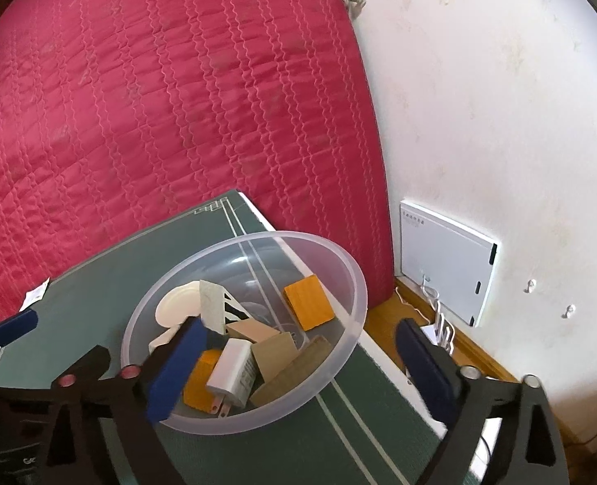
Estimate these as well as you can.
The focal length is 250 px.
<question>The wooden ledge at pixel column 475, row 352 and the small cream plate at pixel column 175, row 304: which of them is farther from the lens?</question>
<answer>For the wooden ledge at pixel column 475, row 352 versus the small cream plate at pixel column 175, row 304, the deeper object is the wooden ledge.</answer>
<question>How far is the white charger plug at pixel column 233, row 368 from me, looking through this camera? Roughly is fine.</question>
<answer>From the viewpoint of this photo, the white charger plug at pixel column 233, row 368 is 148 mm away.</answer>
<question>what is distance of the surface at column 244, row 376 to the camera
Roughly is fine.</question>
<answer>From the viewpoint of this photo, the surface at column 244, row 376 is 151 mm away.</answer>
